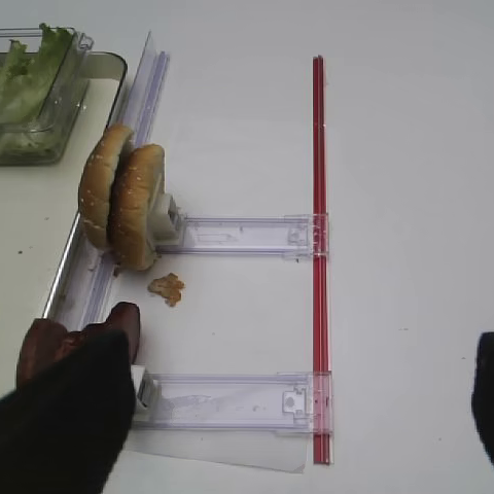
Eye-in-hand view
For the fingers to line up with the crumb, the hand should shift 9.7 centimetres left.
